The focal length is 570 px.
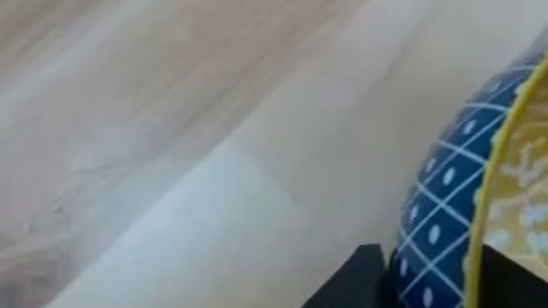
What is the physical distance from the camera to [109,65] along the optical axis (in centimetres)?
13.8

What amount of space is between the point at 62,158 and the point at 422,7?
0.091 meters

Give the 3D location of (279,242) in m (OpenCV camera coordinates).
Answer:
(0.002, 0.020, 0.131)

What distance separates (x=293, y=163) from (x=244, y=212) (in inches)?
0.62

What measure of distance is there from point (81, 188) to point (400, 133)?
0.240ft

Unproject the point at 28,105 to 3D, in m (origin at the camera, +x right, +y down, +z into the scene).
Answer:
(-0.053, -0.011, 0.138)

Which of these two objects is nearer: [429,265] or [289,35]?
[429,265]

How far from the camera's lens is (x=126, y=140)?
0.445ft

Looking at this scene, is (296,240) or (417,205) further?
(296,240)

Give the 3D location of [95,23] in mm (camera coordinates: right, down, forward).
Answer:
(-40, -30, 140)

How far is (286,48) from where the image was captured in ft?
0.450

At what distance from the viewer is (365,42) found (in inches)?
5.37

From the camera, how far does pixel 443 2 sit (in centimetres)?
13.7

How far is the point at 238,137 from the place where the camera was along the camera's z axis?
0.135 metres

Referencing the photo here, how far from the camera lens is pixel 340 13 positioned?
138 millimetres

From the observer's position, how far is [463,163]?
0.084 metres

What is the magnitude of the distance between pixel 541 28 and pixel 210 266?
0.327 feet

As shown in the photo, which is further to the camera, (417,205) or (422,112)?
(422,112)

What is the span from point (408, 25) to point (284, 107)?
37 millimetres

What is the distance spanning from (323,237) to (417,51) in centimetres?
5.0

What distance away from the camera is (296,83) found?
136 mm
